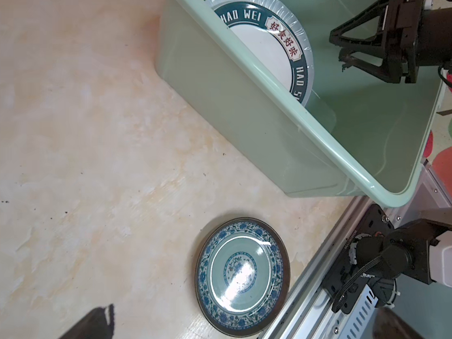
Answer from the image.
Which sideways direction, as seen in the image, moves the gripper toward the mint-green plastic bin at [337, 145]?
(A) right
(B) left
A
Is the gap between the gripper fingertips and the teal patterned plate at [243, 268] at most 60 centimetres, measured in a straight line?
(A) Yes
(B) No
A
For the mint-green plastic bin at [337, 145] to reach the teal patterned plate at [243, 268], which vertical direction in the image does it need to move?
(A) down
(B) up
A
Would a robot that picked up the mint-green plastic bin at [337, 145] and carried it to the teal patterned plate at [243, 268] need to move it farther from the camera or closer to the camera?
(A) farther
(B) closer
A
